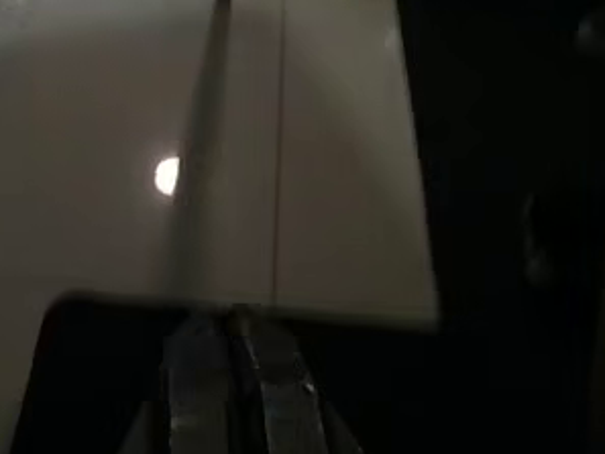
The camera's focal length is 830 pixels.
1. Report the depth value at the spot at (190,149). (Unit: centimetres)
124.9 centimetres.
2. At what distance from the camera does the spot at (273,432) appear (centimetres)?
8.1 centimetres.
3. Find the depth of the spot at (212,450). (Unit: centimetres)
7.9 centimetres.
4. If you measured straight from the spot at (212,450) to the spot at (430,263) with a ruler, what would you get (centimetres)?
103.3 centimetres.
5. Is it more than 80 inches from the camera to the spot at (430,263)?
No.
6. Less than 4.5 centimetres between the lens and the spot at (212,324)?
No.
